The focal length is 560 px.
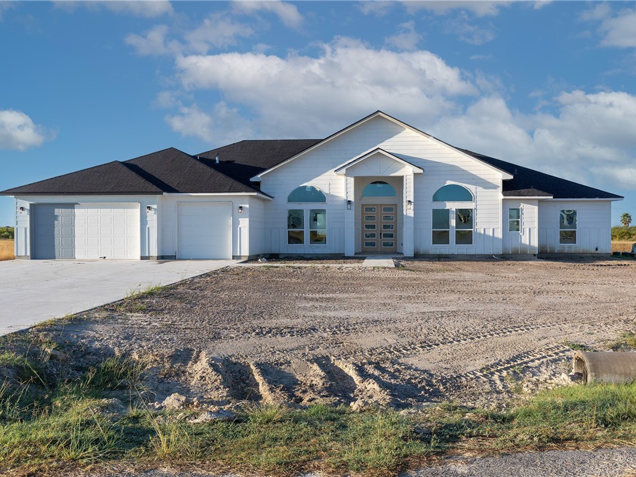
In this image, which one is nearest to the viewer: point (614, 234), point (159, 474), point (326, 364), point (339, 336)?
point (159, 474)

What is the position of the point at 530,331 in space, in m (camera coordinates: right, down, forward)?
(3.49, 1.52, 9.16)

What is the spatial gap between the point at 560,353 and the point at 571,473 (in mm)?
4203

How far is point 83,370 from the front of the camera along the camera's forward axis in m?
6.81

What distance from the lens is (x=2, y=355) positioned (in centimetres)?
646

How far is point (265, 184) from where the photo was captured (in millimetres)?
24863

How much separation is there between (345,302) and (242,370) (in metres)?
5.30

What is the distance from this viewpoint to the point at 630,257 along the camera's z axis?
26987 mm

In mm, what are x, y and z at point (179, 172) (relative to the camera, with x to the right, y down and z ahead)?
(-6024, -2884, 24098)

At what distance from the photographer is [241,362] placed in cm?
721

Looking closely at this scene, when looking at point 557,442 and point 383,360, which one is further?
point 383,360

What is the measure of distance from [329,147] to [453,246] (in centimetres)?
695

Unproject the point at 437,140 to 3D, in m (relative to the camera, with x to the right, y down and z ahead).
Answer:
(5.14, -4.22, 24.02)

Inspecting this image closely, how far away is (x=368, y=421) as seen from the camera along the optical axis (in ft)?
16.4

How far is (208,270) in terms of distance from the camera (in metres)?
17.8

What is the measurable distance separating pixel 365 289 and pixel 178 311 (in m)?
5.29

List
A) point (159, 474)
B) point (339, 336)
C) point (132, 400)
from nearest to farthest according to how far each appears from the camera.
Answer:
point (159, 474) → point (132, 400) → point (339, 336)

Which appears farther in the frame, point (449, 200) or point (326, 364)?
point (449, 200)

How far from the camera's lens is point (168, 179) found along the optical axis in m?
23.6

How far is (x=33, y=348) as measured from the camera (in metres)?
7.03

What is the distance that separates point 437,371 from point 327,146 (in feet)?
60.6

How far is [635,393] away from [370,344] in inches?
137

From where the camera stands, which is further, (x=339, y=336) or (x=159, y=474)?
(x=339, y=336)
